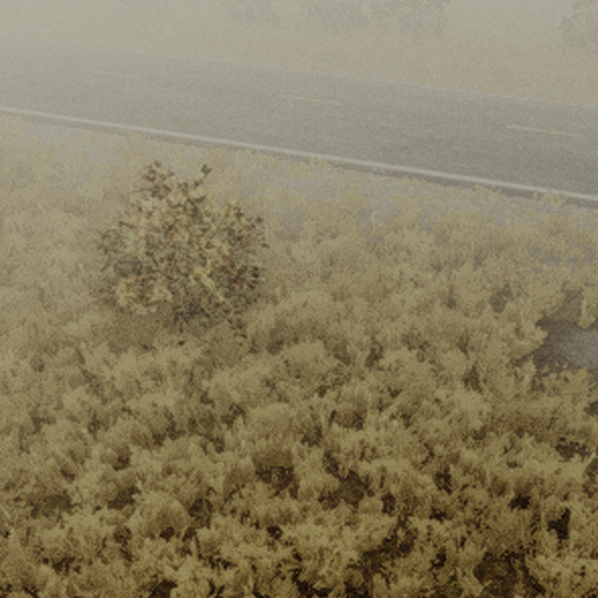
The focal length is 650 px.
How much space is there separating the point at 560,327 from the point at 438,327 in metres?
2.09

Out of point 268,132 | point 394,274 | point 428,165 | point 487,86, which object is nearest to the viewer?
point 394,274

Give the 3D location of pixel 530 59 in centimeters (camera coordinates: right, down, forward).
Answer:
(769, -765, 2286)

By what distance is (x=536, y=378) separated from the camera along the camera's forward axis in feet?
26.3

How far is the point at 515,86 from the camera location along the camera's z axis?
835 inches

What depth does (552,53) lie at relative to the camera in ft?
77.3

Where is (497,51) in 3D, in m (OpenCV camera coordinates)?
(6.88, -8.21, 23.85)

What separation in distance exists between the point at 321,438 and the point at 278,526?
1262mm

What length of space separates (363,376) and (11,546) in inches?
175

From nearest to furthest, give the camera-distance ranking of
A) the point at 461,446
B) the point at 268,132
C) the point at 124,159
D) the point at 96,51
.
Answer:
the point at 461,446 < the point at 124,159 < the point at 268,132 < the point at 96,51

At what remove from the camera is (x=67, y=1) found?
31174 millimetres

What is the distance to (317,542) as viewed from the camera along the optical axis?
5164 mm

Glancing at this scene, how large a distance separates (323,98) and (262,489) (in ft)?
45.7

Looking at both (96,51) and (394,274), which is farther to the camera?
(96,51)

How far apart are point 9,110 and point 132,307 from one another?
1096 centimetres

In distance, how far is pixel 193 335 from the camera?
8.74 meters

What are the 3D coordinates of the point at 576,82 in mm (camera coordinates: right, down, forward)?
(9086, -6825, 22308)

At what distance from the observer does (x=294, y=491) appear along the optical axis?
632cm

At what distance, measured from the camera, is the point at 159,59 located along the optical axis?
2146cm

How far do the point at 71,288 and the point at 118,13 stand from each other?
23100 millimetres

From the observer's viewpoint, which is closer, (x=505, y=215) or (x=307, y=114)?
(x=505, y=215)

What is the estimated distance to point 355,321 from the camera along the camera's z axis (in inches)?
337

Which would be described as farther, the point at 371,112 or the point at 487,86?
the point at 487,86
